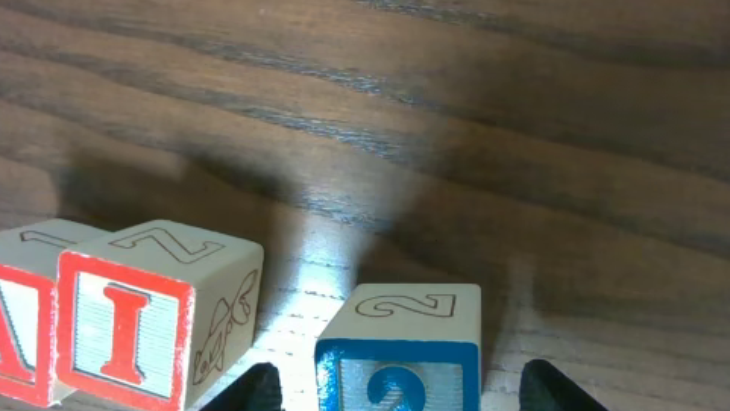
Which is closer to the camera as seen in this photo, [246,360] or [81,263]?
[81,263]

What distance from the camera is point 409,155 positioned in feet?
0.356

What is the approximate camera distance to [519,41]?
0.099m

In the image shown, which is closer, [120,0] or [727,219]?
[727,219]

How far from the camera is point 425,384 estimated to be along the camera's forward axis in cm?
8.4

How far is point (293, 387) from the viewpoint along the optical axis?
12.5 cm

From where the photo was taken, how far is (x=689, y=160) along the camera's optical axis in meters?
0.095

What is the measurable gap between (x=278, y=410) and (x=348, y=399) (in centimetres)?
1.5

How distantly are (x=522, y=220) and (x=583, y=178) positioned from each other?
15mm

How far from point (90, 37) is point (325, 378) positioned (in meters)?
0.098

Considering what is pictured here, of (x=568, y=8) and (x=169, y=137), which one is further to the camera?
(x=169, y=137)

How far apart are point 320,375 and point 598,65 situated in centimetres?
8.0

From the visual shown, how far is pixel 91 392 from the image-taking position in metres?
0.101

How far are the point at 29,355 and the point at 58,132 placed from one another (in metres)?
0.056

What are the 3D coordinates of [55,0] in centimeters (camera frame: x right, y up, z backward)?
(-7.4, 4.9, -12.3)

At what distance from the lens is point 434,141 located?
10.7 centimetres

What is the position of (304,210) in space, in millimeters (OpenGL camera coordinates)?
(-14, -1, -116)

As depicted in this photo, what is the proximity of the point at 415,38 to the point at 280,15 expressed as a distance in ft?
0.100

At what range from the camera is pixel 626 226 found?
0.100 metres

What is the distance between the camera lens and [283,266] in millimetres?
120

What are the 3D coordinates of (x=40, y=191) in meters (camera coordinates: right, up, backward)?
(-0.085, 0.003, -0.133)
